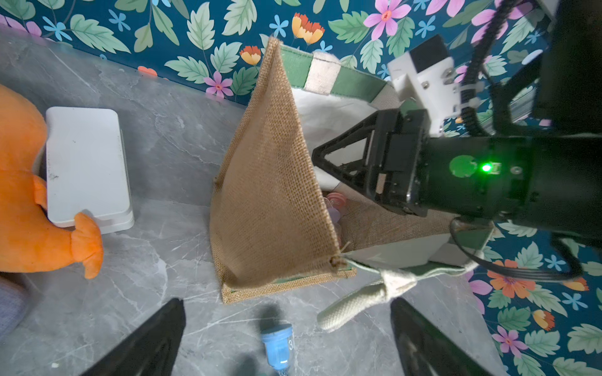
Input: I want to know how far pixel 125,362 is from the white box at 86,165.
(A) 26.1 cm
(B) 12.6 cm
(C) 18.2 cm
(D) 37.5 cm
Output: A
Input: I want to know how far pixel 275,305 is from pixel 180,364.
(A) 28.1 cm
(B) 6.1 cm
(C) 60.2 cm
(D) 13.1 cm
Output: D
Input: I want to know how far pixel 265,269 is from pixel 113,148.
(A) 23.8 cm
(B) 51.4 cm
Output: A
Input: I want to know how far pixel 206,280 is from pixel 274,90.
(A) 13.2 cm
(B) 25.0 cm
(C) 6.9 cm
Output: B
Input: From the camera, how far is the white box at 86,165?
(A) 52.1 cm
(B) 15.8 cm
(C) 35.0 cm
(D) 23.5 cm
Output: D
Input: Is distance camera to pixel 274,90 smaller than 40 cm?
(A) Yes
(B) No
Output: A
